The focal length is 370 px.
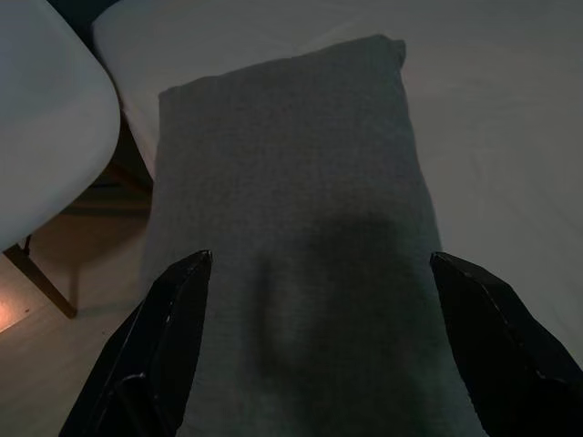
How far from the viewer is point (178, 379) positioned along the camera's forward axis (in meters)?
0.081

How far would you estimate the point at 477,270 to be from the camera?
0.094m

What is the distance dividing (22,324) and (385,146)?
964 mm

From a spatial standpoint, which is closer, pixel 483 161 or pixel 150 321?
pixel 150 321

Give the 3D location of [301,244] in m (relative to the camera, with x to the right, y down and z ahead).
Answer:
(0.006, 0.020, 0.240)

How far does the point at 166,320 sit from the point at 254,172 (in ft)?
0.683

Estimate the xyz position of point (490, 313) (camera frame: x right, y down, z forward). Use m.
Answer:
(0.044, 0.022, 0.081)

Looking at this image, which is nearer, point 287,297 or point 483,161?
point 287,297

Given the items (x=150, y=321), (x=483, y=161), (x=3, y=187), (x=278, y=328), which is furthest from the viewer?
(x=3, y=187)

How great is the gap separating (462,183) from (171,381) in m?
0.354

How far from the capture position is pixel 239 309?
228mm

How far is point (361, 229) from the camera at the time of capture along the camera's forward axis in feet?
0.774

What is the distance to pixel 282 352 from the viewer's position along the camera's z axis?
21.0cm

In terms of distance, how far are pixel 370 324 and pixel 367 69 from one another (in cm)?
21.9

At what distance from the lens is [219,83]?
0.360 metres

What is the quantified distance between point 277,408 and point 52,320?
0.867 metres

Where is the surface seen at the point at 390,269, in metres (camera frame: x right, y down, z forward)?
(0.059, 0.033, 0.220)

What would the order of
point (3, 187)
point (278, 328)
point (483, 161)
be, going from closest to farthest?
point (278, 328), point (483, 161), point (3, 187)

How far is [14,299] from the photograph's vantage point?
88.9 cm

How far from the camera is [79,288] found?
2.870 ft

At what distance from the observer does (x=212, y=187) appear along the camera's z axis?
0.285 m

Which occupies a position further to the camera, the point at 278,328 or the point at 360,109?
the point at 360,109
